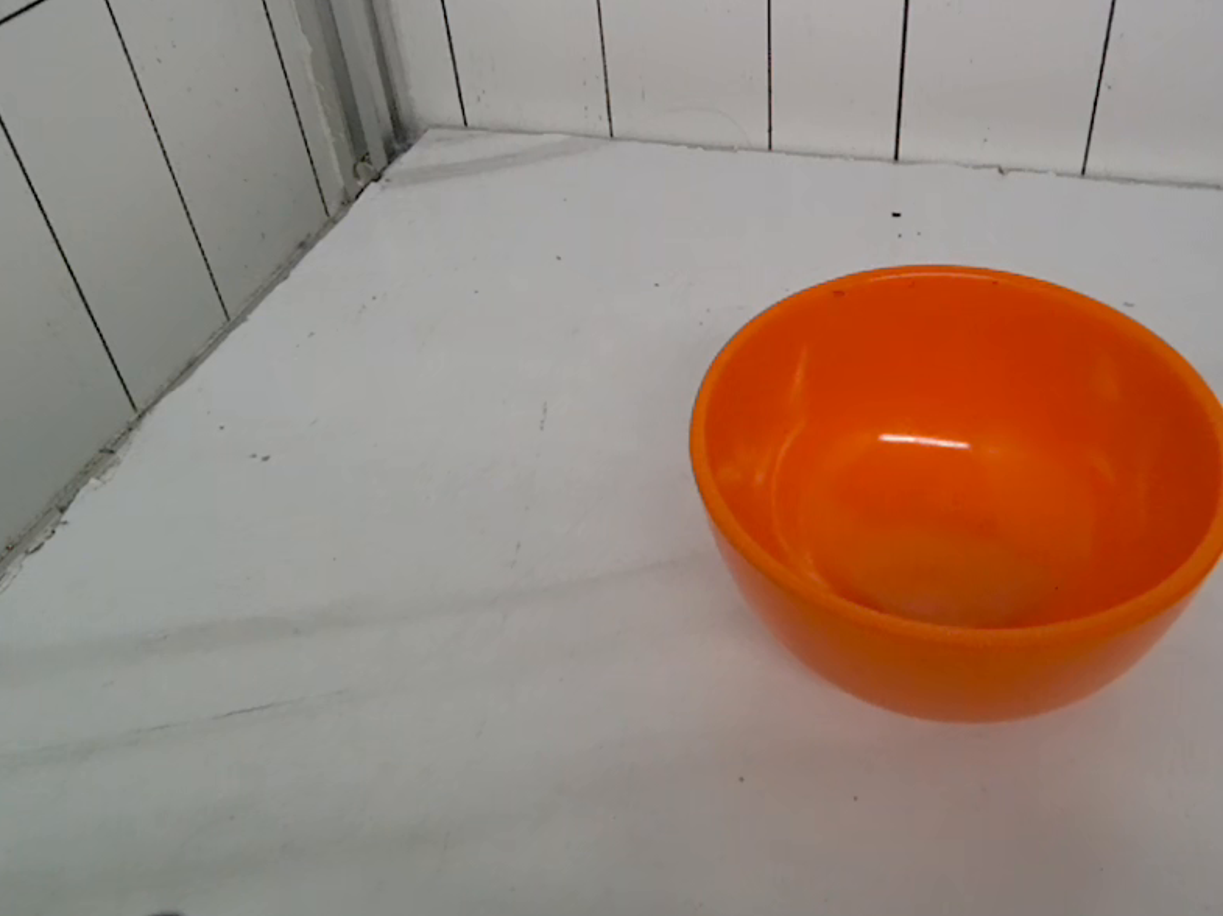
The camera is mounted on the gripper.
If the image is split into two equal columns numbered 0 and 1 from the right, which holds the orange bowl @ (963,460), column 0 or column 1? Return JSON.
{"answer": "column 0"}
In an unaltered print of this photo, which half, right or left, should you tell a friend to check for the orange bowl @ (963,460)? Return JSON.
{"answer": "right"}
